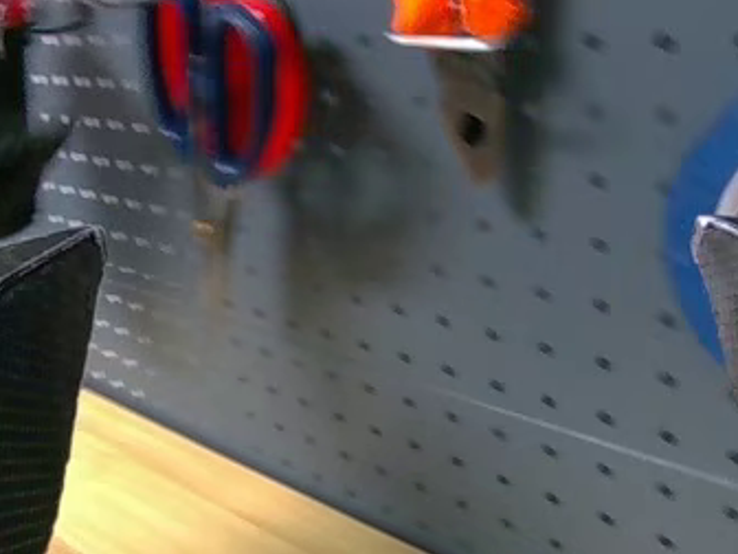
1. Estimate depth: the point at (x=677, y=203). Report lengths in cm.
28.3
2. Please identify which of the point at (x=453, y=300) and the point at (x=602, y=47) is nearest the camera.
point at (x=602, y=47)
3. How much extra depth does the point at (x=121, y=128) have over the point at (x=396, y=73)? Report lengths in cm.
13.8
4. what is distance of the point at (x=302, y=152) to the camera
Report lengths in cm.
39.7
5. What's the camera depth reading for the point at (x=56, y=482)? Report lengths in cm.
8.7
